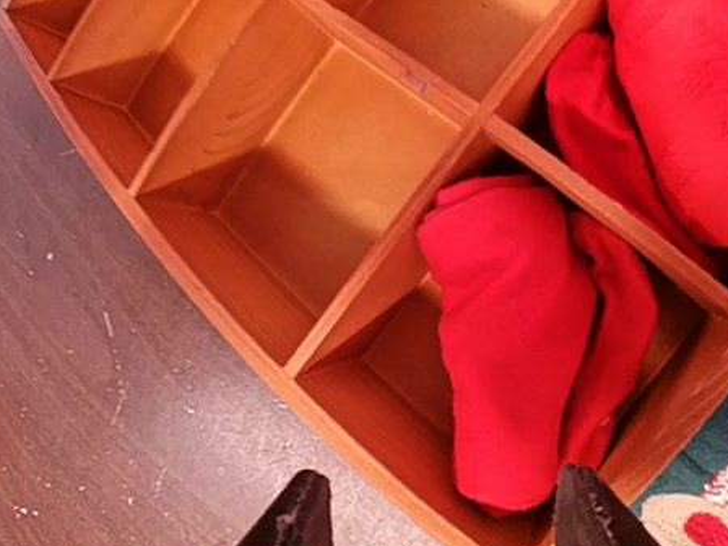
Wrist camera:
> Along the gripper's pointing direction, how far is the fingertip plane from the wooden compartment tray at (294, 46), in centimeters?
Approximately 13.1 centimeters
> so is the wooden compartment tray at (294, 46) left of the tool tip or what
Yes
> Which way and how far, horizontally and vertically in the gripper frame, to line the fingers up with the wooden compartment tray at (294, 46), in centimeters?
Left 5.1 centimeters, then up 6.3 centimeters
